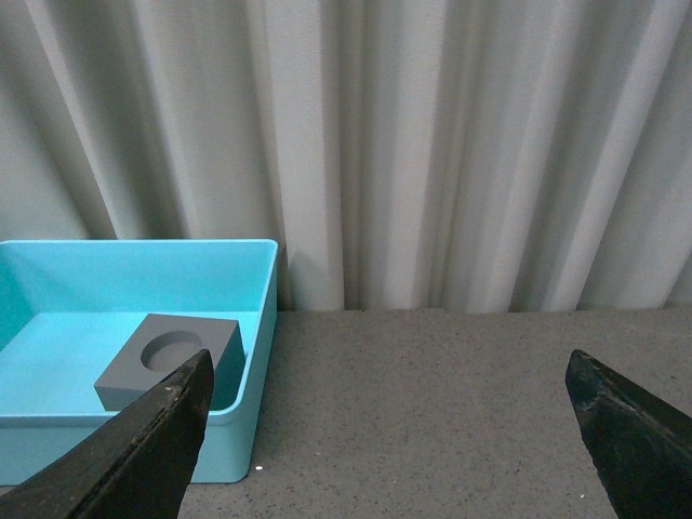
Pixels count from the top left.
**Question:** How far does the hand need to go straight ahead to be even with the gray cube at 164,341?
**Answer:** 23 cm.

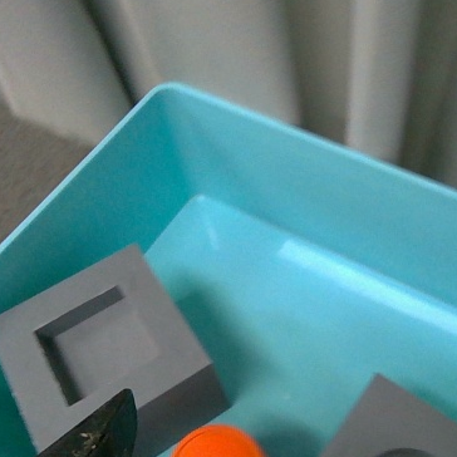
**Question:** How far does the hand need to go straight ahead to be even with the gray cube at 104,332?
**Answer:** 15 cm.

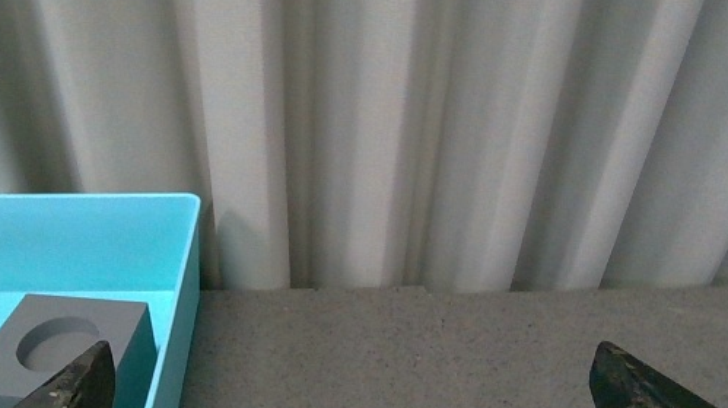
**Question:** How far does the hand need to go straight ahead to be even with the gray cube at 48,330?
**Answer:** 23 cm.

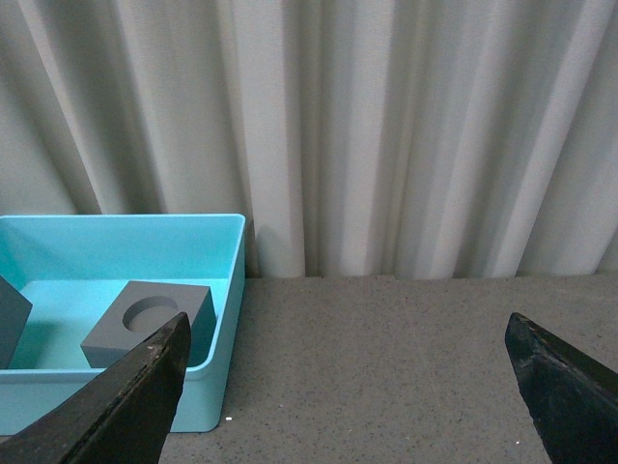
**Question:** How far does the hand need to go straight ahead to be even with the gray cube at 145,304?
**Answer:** 23 cm.

